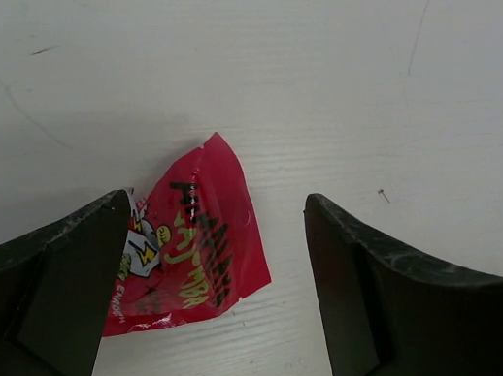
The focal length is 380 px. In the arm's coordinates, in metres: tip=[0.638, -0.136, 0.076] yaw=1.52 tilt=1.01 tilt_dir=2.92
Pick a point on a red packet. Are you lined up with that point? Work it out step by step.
Red packet: pixel (193, 259)
Where the gripper would land if it went straight down: (209, 201)
Gap right in the picture ~ -0.007 m
Gap up in the picture ~ -0.024 m
Picture right, in the arm's axes = (cos(yaw), sin(yaw)) = (cos(1.52), sin(1.52)) = (0.051, 0.999)
Picture up, in the arm's axes = (-sin(yaw), cos(yaw)) = (-0.999, 0.051)
Move = gap right * picture right + gap up * picture up = -0.007 * (0.051, 0.999) + (-0.024) * (-0.999, 0.051) = (0.024, -0.008) m
Goal = tip + move = (0.638, -0.136) + (0.024, -0.008) = (0.662, -0.144) m
Distance to move = sqrt(0.024**2 + (-0.008)**2) = 0.025 m
Lined up (within 0.02 m)? 0.025 >= 0.02, so no
